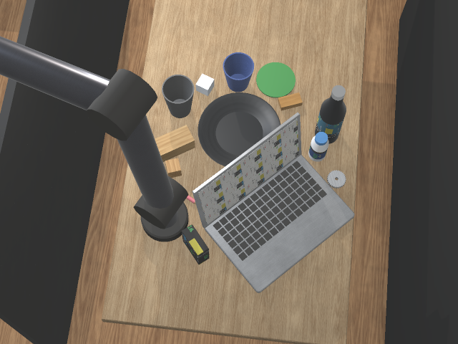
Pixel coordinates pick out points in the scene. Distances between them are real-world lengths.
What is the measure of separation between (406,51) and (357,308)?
0.903 meters

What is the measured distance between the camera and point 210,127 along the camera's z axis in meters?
2.054

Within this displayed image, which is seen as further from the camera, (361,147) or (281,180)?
(361,147)

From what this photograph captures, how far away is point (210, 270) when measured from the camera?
1934 millimetres

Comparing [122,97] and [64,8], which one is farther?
[64,8]

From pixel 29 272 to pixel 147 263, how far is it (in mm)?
369

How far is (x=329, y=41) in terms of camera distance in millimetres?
2155

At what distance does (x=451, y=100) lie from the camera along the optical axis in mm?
2097

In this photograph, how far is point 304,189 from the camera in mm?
1994

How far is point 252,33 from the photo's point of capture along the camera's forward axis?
7.095ft

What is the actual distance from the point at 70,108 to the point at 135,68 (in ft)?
2.293

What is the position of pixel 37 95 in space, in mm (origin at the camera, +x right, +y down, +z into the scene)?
(-466, -186, 2016)

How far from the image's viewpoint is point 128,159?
5.216ft

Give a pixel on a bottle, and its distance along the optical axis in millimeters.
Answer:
(318, 147), 1961 millimeters

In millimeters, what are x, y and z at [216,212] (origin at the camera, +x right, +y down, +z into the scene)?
(-29, 95, 1938)

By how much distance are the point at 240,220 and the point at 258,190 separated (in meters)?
0.086

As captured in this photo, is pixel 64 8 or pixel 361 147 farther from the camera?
pixel 361 147

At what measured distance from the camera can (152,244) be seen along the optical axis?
1.956 meters
